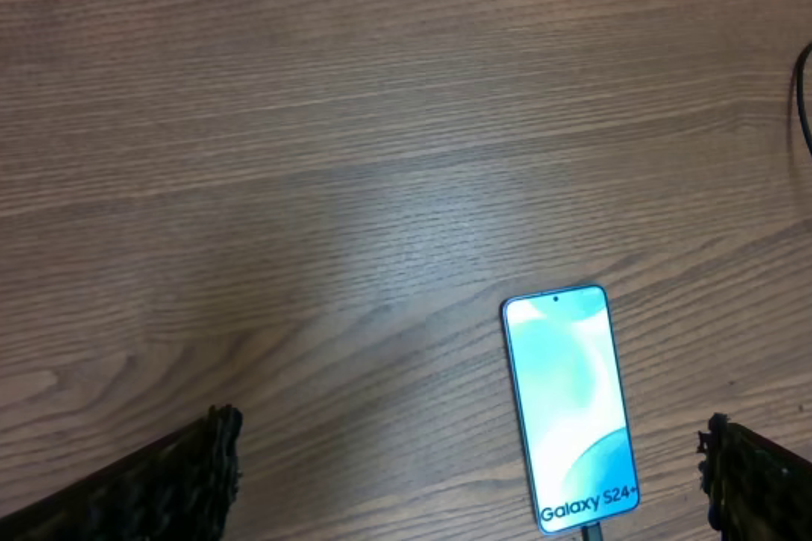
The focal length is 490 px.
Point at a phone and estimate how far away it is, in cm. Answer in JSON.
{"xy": [570, 399], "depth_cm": 32.4}
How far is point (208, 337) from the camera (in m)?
0.284
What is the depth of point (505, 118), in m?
0.332
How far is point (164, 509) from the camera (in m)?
0.073
